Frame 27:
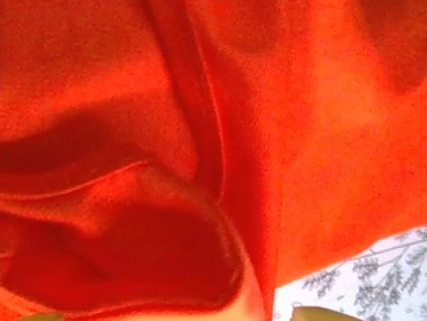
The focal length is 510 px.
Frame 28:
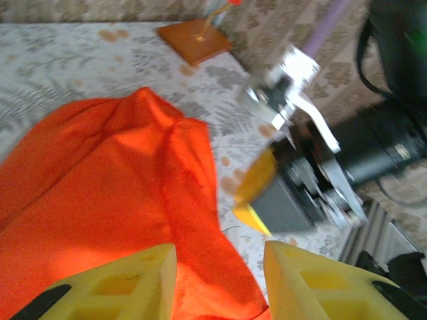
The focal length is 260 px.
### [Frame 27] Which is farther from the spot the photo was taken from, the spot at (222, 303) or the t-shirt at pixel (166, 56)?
The t-shirt at pixel (166, 56).

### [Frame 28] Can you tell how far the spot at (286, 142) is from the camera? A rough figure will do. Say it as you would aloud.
Twenty-three centimetres.

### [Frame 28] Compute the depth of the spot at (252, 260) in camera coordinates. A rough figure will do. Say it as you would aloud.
Forty-two centimetres.

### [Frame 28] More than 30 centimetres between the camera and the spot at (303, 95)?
No.

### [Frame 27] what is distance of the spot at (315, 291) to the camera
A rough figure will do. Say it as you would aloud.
Twenty-eight centimetres.

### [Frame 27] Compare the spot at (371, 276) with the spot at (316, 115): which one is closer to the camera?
The spot at (316, 115).

